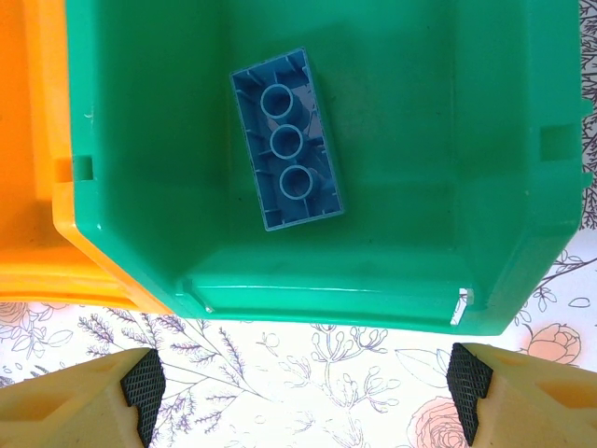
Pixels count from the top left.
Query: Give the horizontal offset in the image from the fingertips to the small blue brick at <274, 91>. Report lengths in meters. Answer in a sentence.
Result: Laterally, the small blue brick at <274, 91> lies away from the gripper tips by 0.011 meters to the left.
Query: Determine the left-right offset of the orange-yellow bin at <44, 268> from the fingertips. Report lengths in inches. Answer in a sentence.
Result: Laterally, the orange-yellow bin at <44, 268> lies away from the gripper tips by 4.3 inches to the left.
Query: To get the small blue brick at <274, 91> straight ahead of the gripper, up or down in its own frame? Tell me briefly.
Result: Move the gripper up.
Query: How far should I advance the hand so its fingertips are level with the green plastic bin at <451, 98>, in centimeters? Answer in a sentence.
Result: Along the tool axis, the green plastic bin at <451, 98> sits beyond the tool tip by 8.2 centimeters.
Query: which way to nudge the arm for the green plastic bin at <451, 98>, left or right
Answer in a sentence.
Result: Horizontally, the green plastic bin at <451, 98> is offset from the gripper to the right.
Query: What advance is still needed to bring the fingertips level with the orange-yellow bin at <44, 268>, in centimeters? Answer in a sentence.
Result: Depth-wise, along the approach, the orange-yellow bin at <44, 268> lies in front of the fingers by 6.2 centimeters.
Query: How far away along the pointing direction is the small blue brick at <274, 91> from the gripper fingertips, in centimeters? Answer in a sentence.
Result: The fingertips would come level with the small blue brick at <274, 91> after a forward move of 7.9 centimeters.
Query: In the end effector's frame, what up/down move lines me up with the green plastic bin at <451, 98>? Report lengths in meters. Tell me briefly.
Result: You'd move 0.056 meters up.
